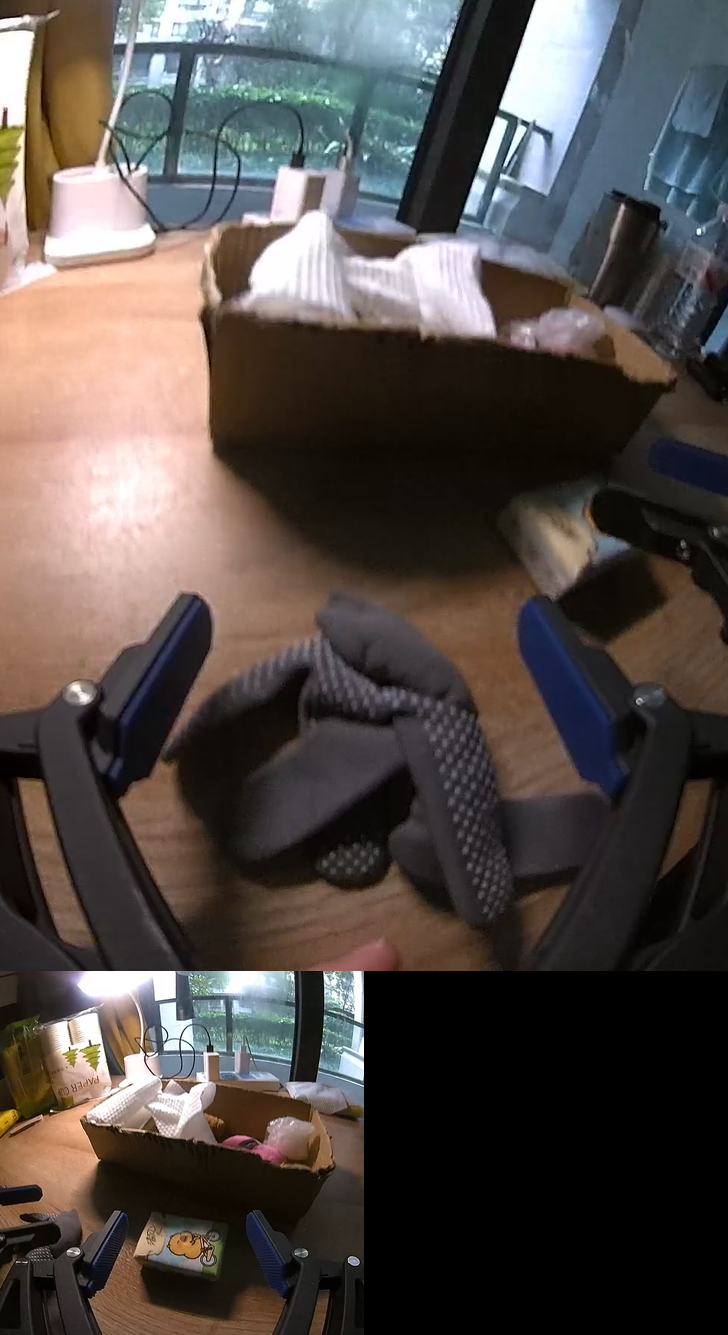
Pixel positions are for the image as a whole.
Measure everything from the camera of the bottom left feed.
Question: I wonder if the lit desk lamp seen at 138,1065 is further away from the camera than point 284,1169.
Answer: yes

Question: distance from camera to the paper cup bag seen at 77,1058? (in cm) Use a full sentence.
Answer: The camera sees the paper cup bag seen at 77,1058 at a depth of 35.3 cm.

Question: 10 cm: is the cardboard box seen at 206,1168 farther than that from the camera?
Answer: yes

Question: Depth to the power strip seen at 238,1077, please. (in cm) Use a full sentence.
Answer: Along the camera's viewing axis, the power strip seen at 238,1077 is 40.7 cm out.

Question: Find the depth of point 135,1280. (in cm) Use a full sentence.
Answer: Point 135,1280 sits 13.1 cm from the camera.

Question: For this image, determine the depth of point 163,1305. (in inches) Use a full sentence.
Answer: Point 163,1305 lies at roughly 4.5 in from the camera.

